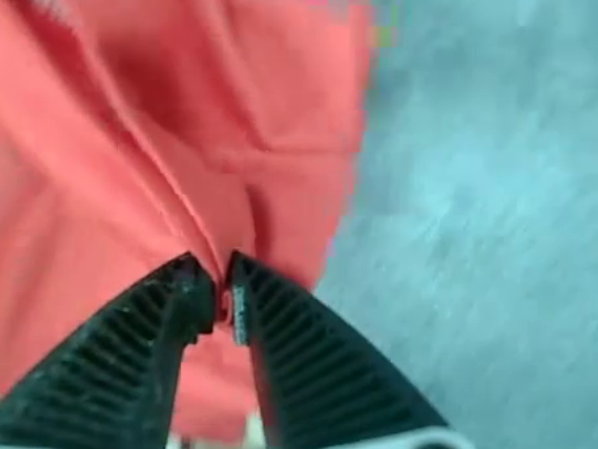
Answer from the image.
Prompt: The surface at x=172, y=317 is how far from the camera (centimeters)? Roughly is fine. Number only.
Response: 11

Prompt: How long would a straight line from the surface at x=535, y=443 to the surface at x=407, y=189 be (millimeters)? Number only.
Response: 141

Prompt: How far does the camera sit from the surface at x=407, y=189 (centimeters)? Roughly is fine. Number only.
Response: 23

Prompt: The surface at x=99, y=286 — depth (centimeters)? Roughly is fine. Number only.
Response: 24

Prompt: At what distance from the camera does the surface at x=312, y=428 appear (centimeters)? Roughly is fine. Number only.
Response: 9

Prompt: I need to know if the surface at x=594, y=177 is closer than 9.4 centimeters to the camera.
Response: no

